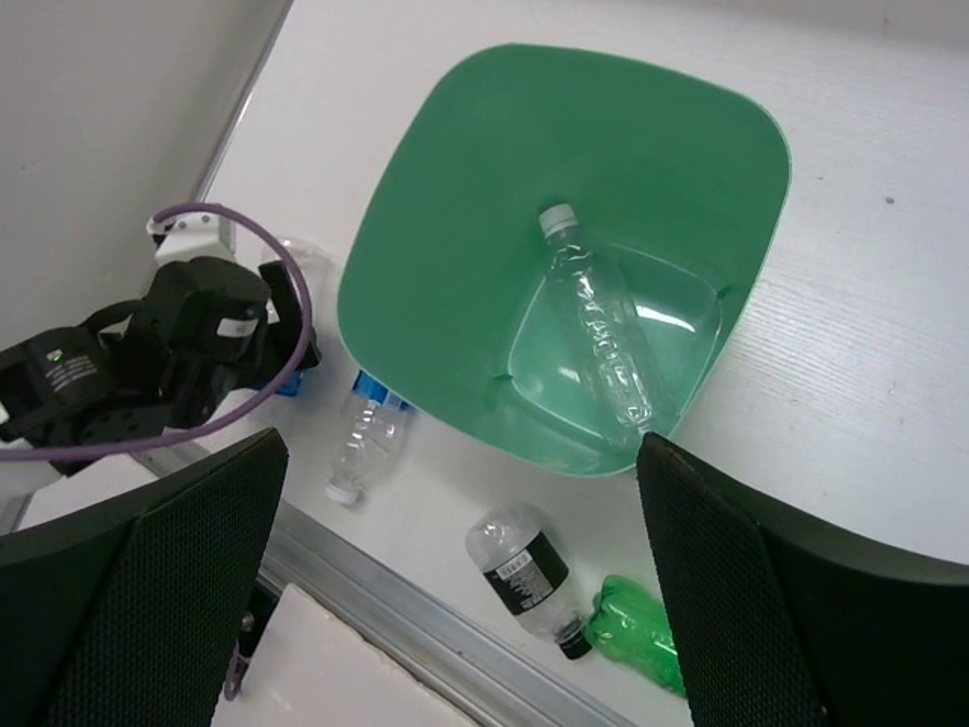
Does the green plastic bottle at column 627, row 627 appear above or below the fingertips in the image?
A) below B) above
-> A)
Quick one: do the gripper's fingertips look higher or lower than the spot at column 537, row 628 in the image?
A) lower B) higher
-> B)
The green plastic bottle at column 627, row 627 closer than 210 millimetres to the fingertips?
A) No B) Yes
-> A)
